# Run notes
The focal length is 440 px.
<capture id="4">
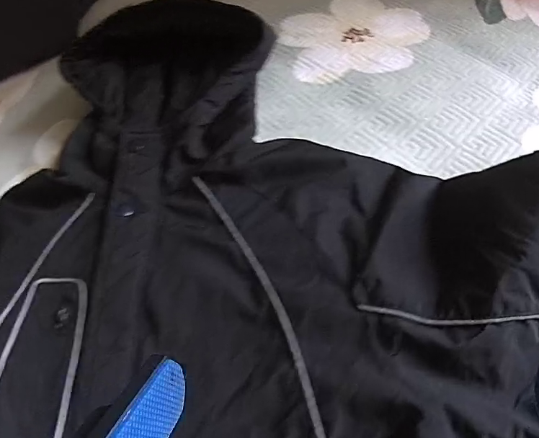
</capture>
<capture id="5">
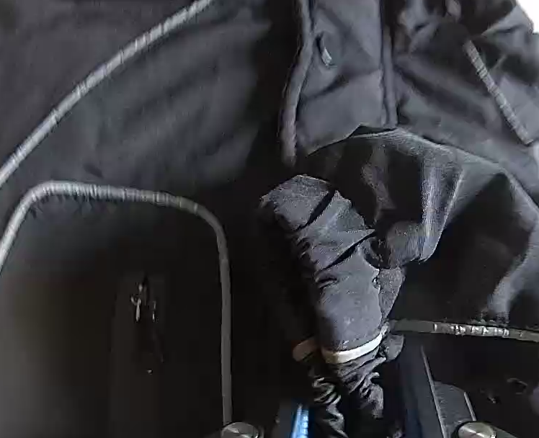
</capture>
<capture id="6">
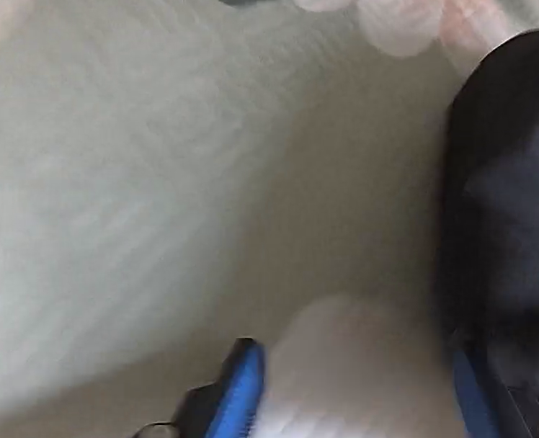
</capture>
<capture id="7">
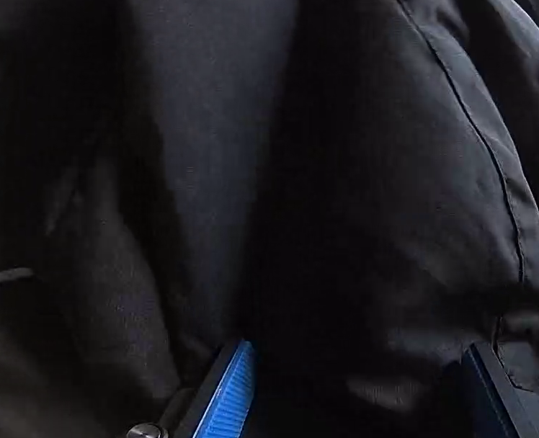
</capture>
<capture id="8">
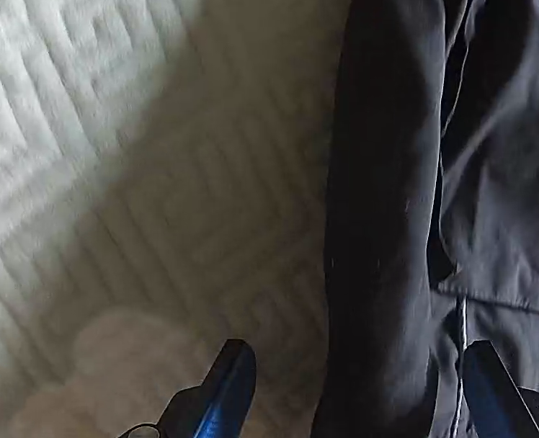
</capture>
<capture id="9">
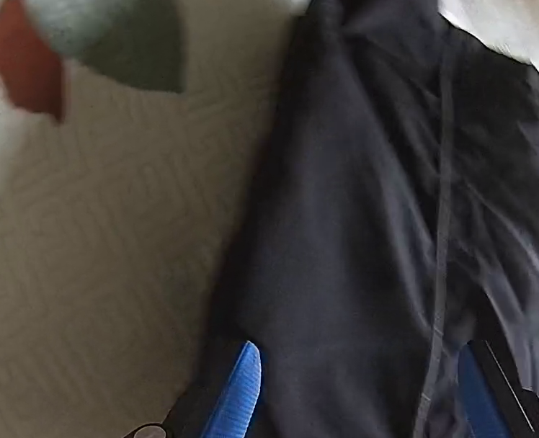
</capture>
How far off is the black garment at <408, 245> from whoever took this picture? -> Looks like 16.8 centimetres.
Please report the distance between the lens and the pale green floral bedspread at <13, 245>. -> About 17.5 centimetres from the camera.
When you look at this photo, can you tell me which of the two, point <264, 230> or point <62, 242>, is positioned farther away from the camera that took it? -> The more distant is point <62, 242>.
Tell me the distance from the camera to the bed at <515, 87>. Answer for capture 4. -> Looks like 44.5 centimetres.
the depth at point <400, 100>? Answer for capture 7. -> Around 10.9 centimetres.
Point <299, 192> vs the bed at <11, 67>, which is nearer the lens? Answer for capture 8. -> It's the bed at <11, 67>.
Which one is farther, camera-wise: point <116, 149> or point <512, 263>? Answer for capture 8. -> The more distant is point <512, 263>.
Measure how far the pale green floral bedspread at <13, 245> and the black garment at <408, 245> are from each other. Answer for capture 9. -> approx 17.0 centimetres
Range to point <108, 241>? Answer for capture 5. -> Estimated at 14.0 centimetres.
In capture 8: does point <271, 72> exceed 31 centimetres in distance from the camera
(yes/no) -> no
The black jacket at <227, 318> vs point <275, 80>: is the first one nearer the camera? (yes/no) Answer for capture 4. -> yes
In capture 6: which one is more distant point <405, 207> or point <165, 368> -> The farther one is point <405, 207>.
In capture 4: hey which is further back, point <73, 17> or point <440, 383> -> Point <73, 17> lies farther out.
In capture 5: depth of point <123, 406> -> Roughly 12.3 centimetres.
